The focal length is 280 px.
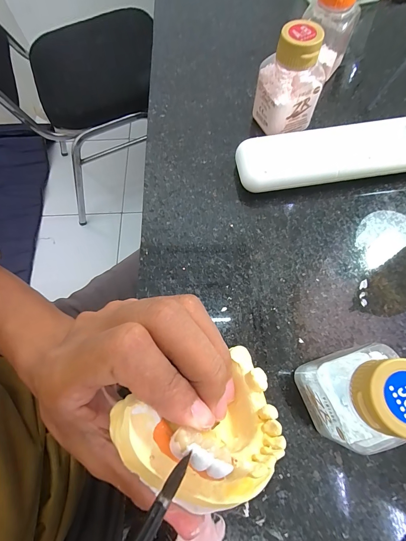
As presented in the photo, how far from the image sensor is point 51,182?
1.338 metres

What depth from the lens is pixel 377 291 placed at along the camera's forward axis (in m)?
0.194

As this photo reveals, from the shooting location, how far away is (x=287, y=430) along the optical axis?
165 mm

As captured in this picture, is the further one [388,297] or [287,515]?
[388,297]

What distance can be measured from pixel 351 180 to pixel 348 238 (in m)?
0.052

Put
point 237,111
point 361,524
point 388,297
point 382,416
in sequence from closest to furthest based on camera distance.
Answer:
point 382,416, point 361,524, point 388,297, point 237,111

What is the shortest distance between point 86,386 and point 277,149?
205mm

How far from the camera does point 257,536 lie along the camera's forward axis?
0.481 feet

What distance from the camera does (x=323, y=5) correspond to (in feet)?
0.745

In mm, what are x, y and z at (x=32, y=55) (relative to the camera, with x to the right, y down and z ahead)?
(-543, -685, 881)

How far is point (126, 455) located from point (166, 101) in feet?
0.940

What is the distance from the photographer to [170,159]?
244 millimetres

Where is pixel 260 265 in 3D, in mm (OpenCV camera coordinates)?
(42, -3, 205)

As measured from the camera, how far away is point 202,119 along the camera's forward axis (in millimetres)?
260

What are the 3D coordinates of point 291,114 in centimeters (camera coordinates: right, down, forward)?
(7.1, -12.6, 22.3)

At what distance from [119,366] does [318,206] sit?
195mm

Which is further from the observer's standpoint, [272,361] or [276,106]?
[276,106]

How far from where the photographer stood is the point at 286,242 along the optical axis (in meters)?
0.211

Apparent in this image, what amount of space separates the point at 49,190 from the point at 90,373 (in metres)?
1.514

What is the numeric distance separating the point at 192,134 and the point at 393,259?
19.5 cm

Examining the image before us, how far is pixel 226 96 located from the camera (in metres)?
0.271

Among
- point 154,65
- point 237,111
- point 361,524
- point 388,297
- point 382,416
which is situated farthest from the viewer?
point 154,65

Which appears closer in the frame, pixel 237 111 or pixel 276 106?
pixel 276 106
